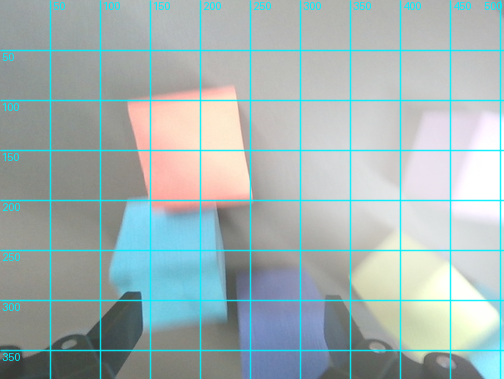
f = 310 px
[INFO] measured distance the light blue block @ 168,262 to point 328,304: 9 centimetres
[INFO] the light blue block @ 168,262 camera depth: 18 centimetres
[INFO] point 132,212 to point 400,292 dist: 19 centimetres
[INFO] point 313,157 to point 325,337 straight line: 13 centimetres
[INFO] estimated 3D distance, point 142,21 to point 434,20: 21 centimetres
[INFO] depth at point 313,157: 24 centimetres
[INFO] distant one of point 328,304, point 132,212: Point 132,212
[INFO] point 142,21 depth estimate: 21 centimetres
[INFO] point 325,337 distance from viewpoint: 15 centimetres
